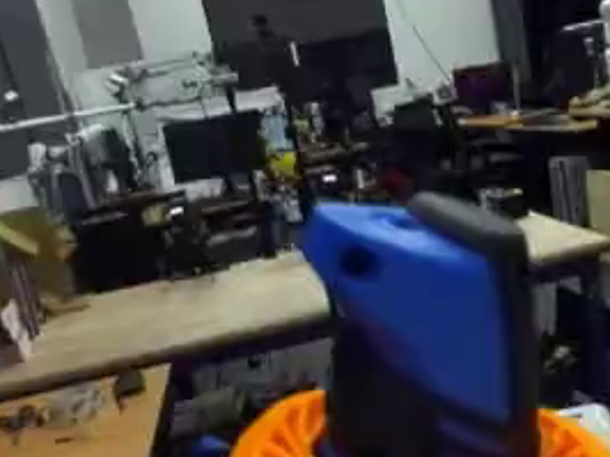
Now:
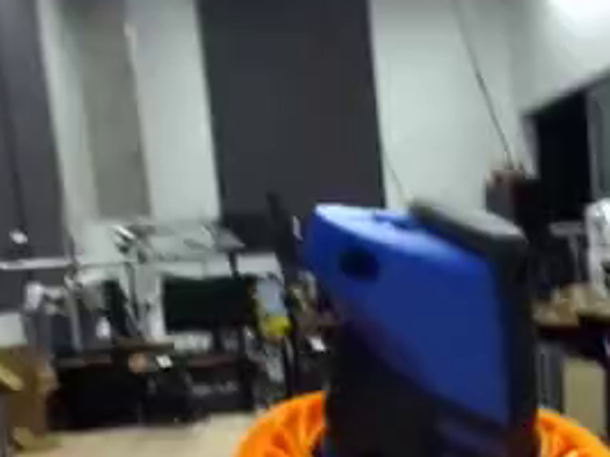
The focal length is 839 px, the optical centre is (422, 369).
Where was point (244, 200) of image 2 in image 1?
[232, 29]
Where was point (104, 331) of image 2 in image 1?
[113, 185]
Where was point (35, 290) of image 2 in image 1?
[38, 150]
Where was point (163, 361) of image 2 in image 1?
[177, 212]
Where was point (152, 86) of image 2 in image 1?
out of view
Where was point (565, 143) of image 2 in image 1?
out of view
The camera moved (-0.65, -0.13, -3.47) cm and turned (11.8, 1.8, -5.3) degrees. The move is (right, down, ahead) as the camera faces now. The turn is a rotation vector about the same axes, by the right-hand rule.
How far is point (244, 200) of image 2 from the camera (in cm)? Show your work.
Match in image 1: (232, 29)
Lens distortion: small
With the camera's turn undone = (232, 29) rotated by (-11.8, -1.8, 5.3) degrees = (239, 199)
Disparity in x = 239 − 244 = -5 px, too small to triangulate
Depth ≈ 614.0 cm
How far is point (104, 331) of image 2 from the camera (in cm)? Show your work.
Match in image 1: (113, 185)
Lens distortion: small
With the camera's turn undone = (113, 185) rotated by (-11.8, -1.8, 5.3) degrees = (102, 331)
Disparity in x = 102 − 104 = -2 px, too small to triangulate
Depth ≈ 504.9 cm
